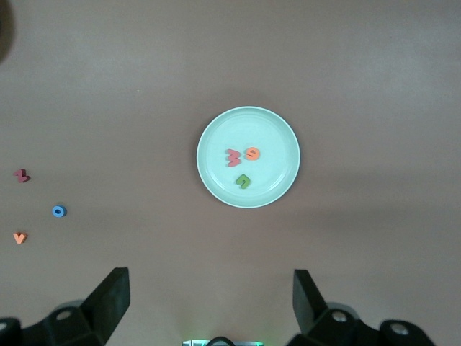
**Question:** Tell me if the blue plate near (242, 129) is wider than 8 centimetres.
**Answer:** Yes

